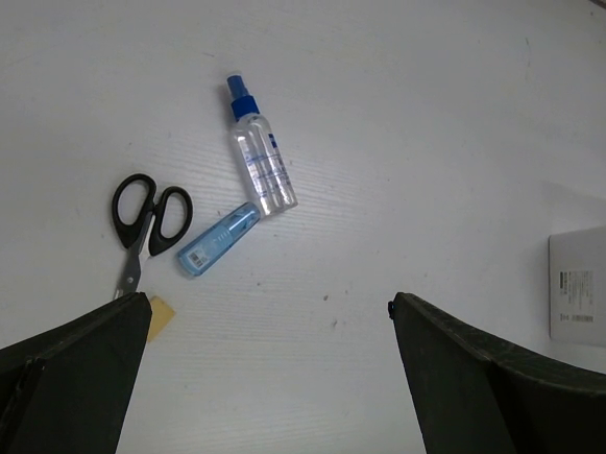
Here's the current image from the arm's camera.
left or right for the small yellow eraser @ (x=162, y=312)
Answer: Left
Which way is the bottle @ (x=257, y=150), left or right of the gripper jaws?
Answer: Left
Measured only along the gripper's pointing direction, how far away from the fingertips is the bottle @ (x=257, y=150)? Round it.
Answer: ~0.22 meters
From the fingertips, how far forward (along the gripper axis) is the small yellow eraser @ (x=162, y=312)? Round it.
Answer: ~0.09 meters
